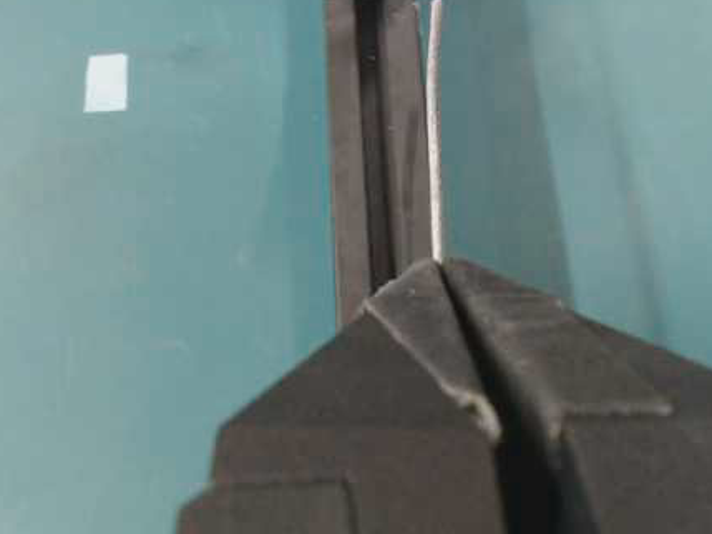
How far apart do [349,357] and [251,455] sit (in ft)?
0.088

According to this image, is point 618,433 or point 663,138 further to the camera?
point 663,138

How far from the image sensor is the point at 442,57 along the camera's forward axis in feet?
0.873

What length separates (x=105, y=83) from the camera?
273 millimetres

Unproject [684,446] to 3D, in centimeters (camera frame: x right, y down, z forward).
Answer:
(2.5, 1.4, 8.4)

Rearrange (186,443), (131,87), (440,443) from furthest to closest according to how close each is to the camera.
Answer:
(131,87), (186,443), (440,443)

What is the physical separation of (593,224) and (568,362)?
0.470ft

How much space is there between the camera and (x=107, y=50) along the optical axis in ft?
0.913

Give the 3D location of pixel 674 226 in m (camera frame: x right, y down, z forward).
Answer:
(0.069, -0.009, 0.237)

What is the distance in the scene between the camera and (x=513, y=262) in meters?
0.237

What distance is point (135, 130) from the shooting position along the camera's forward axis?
265 millimetres

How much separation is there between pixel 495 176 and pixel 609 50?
45 mm

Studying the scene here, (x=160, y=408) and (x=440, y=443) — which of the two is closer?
(x=440, y=443)

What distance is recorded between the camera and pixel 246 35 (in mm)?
275

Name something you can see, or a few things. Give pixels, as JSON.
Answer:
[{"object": "wire", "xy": [434, 128]}]

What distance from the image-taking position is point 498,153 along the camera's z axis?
0.251m

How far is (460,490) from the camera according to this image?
0.078 m
